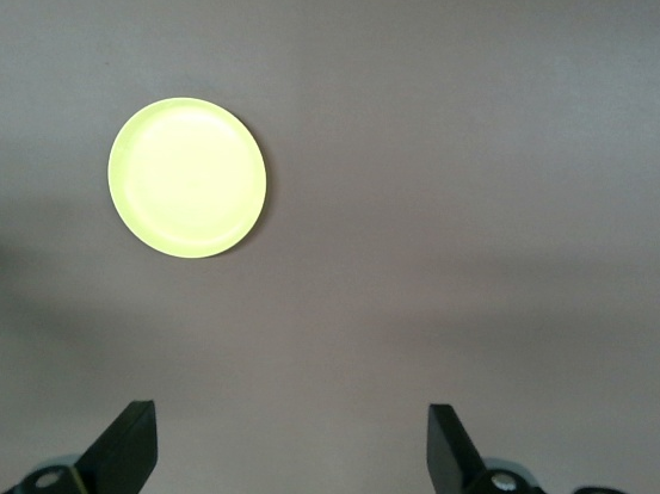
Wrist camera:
Prompt: The yellow plate width? Answer in centimetres. Use a full sentence.
Response: For the yellow plate, the width is 18.4 centimeters.

Prompt: What is the distance between the camera and the yellow plate? Answer in centimetres. Use a full sentence.
Response: In camera coordinates, the yellow plate has a depth of 54.5 centimeters.

